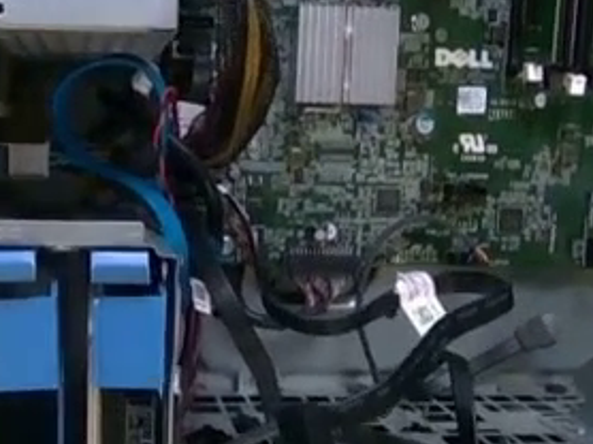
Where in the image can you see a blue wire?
(65, 118)

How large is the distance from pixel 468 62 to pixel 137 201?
17.6cm

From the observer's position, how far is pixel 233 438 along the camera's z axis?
32.1 cm

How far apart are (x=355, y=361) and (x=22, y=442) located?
0.520ft

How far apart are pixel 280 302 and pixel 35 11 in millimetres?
201

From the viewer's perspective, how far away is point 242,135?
300 millimetres

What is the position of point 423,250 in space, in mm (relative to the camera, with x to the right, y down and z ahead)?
(56, 13, 395)

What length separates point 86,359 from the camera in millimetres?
244

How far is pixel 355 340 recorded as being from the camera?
15.78 inches

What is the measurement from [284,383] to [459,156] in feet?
0.417

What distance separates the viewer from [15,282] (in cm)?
22.4

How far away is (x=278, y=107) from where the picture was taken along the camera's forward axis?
0.370 m

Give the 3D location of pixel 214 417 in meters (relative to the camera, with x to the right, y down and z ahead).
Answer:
(-0.035, 0.083, 0.354)

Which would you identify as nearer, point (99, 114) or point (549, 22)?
point (99, 114)

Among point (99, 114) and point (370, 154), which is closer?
point (99, 114)

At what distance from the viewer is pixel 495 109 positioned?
394 millimetres

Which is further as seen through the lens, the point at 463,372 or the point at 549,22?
the point at 549,22

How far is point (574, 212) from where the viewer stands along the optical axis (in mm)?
410
